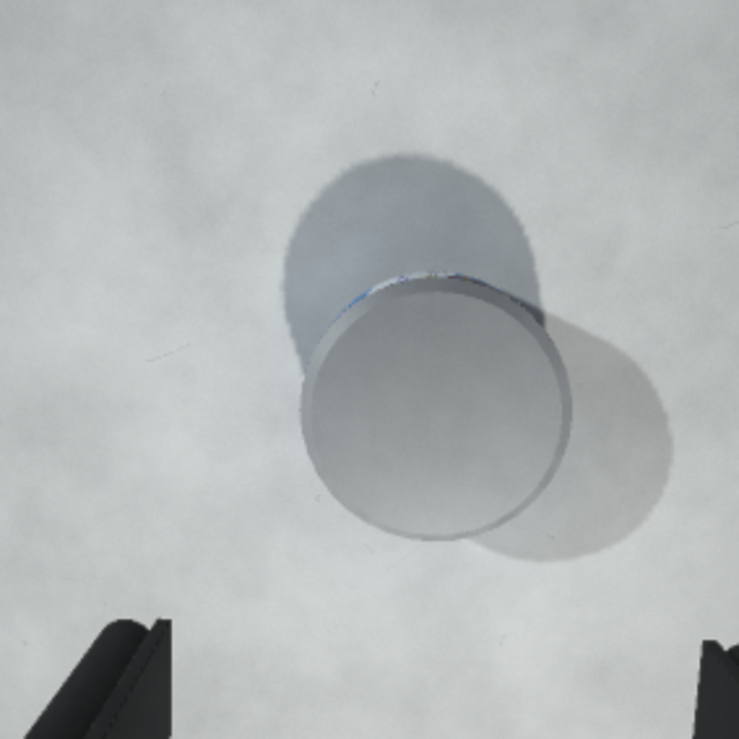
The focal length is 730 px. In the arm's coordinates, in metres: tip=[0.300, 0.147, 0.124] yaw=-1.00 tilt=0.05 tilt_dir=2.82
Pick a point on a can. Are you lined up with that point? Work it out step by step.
Can: at (435, 407)
Spot straight below the gripper: (423, 449)
Gap right in the picture: about 0.004 m
Gap up in the picture: about 0.013 m
Picture right, in the arm's axes = (cos(yaw), sin(yaw)) = (cos(-1.00), sin(-1.00)) = (0.540, -0.841)
Picture up, in the arm's axes = (-sin(yaw), cos(yaw)) = (0.841, 0.540)
Move = gap right * picture right + gap up * picture up = 0.004 * (0.540, -0.841) + 0.013 * (0.841, 0.540) = (0.013, 0.004) m
Goal = tip + move = (0.300, 0.147) + (0.013, 0.004) = (0.313, 0.151) m
Length of the move = sqrt(0.013^2 + 0.004^2) = 0.014 m
Lined up (within 0.02 m)? 0.014 < 0.02, so yes
